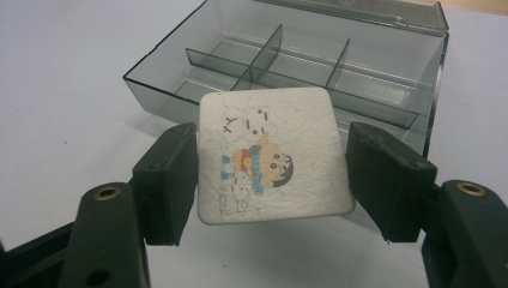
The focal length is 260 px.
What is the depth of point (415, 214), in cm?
6.9
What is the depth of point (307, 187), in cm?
8.7
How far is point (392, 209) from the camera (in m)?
0.070
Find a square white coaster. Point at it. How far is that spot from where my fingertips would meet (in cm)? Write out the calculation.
Where the fingertips would meet: pixel (274, 159), depth ≈ 11.2 cm
Square white coaster: pixel (273, 169), depth ≈ 8.9 cm
Forward = object depth - fingertip depth = 8.9 - 11.2 = -2.3 cm
Right of the fingertips ≈ -0.2 cm
Down from the fingertips ≈ 0.2 cm
Distance = √(forward² + right² + down²) = √((-2.3)² + (-0.2)² + 0.2²) = 2.3 cm
